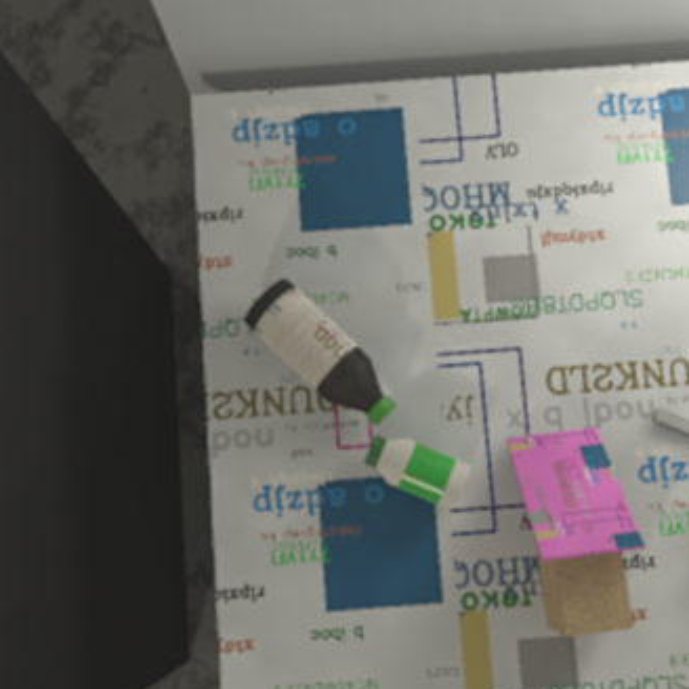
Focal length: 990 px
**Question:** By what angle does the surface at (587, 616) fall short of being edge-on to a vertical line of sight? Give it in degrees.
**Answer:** 90 degrees.

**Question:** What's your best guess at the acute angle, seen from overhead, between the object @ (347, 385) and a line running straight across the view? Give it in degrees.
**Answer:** 44 degrees.

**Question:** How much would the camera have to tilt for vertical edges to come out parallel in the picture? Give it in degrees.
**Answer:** 79 degrees.

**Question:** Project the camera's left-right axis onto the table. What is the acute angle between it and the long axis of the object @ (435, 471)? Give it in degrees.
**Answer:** 23 degrees.

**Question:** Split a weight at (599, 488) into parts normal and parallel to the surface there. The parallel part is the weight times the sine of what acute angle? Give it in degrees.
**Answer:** 44 degrees.

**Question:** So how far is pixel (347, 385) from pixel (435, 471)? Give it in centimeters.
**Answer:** 12 cm.

